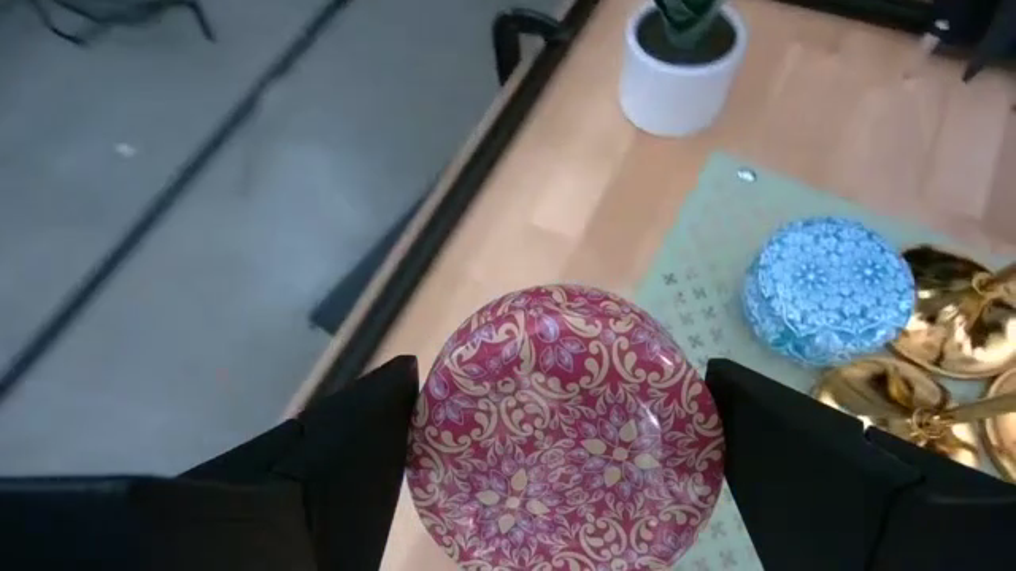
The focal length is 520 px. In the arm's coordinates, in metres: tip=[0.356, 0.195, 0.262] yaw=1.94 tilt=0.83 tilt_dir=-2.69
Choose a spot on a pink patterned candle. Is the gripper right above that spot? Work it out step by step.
Pink patterned candle: pixel (564, 421)
Where the gripper would land: (560, 380)
Gap right in the picture ≈ 0.001 m
Gap up in the picture ≈ -0.011 m
Picture right, in the arm's axes = (cos(yaw), sin(yaw)) = (cos(1.94), sin(1.94)) = (-0.361, 0.933)
Picture up, in the arm's axes = (-sin(yaw), cos(yaw)) = (-0.933, -0.361)
Move = gap right × picture right + gap up × picture up = 0.001 × (-0.361, 0.933) + (-0.011) × (-0.933, -0.361) = (0.010, 0.005) m
New position = tip + move = (0.356, 0.195) + (0.010, 0.005) = (0.366, 0.200) m
Distance to move = √(0.010² + 0.005²) = 0.011 m
Lined up (within 0.02 m)? 0.011 < 0.02, so yes
